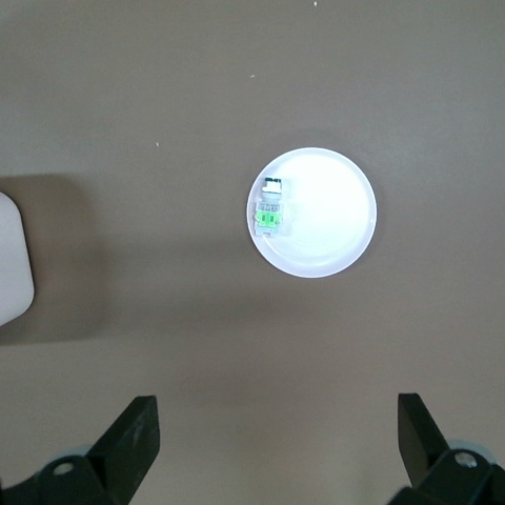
Lining up the fingers on the switch means moving them 33 mm left and 74 mm up.
In the gripper frame, the vertical correction needed to align with the plate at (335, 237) is 34 mm up.
The horizontal offset in the image from the tool tip to the plate is 58 mm right.
Ignoring sideways offset, the switch is ahead of the fingertips along the gripper's pointing direction by 417 mm.
